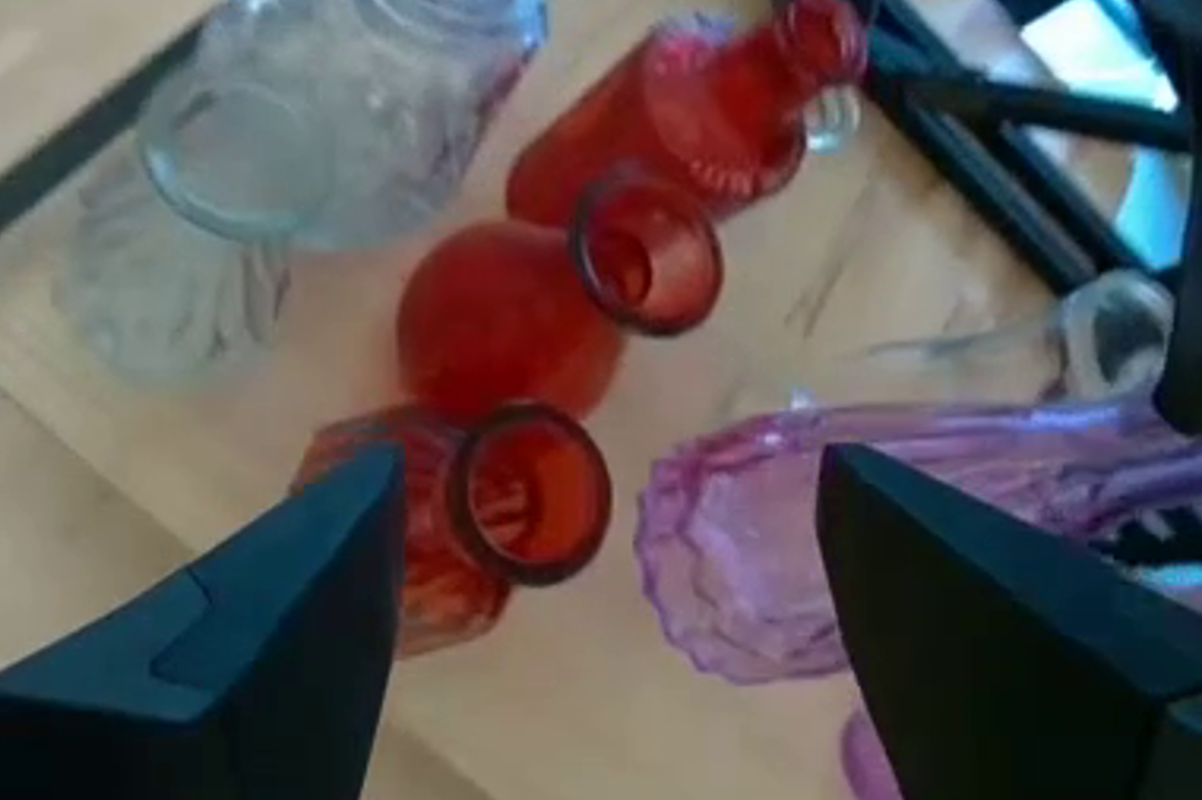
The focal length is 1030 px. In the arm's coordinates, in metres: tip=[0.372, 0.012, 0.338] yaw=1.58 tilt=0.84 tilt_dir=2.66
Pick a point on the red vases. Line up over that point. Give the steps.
Red vases: at (539, 311)
Where the gripper would land: (133, 638)
Gap right in the picture ≈ 0.061 m
Gap up in the picture ≈ 0.072 m
Picture right, in the arm's axes = (cos(yaw), sin(yaw)) = (cos(1.58), sin(1.58)) = (-0.009, 1.000)
Picture up, in the arm's axes = (-sin(yaw), cos(yaw)) = (-1.000, -0.009)
Move = gap right × picture right + gap up × picture up = 0.061 × (-0.009, 1.000) + 0.072 × (-1.000, -0.009) = (-0.073, 0.060) m
Target = tip + move = (0.372, 0.012) + (-0.073, 0.060) = (0.299, 0.072) m
Length of the move = √((-0.073)² + 0.060²) = 0.094 m
Lined up before moving (within 0.02 m)? 0.094 ≥ 0.02, so no
